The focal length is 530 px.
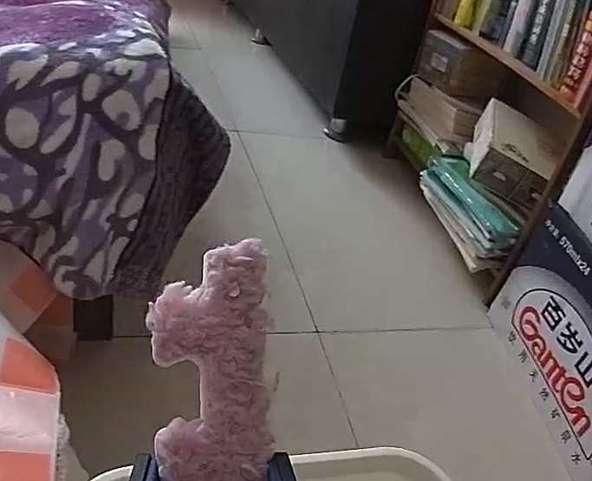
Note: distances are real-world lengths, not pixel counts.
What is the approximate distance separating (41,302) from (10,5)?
38.0cm

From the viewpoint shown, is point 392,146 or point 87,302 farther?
point 392,146

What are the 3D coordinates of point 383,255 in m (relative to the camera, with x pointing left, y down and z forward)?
(-0.152, 0.023, 0.922)

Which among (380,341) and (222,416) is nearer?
(222,416)

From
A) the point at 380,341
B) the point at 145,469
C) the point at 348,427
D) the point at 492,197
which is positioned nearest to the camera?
the point at 145,469

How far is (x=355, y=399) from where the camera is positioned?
2.153ft

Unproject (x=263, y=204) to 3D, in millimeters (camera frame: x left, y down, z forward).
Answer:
(56, -64, 956)

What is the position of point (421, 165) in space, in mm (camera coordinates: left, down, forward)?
(-267, -165, 1109)

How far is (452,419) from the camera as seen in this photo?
2.206 feet

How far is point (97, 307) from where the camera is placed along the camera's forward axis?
58.8 centimetres

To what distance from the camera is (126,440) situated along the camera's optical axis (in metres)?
0.527

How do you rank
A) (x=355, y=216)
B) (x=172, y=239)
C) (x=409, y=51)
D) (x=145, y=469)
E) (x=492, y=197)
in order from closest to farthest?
(x=145, y=469) < (x=172, y=239) < (x=492, y=197) < (x=355, y=216) < (x=409, y=51)

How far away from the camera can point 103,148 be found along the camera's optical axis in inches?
16.80

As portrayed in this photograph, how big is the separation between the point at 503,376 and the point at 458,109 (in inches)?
19.97

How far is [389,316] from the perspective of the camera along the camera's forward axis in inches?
31.52

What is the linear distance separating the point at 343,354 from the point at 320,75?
741 mm

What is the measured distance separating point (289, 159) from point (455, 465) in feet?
2.314

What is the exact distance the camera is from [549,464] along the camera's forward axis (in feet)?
2.129

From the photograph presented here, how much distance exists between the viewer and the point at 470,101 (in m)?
1.018

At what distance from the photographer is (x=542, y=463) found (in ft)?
2.122

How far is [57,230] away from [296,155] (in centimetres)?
75.6

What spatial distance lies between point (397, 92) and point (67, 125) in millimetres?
867
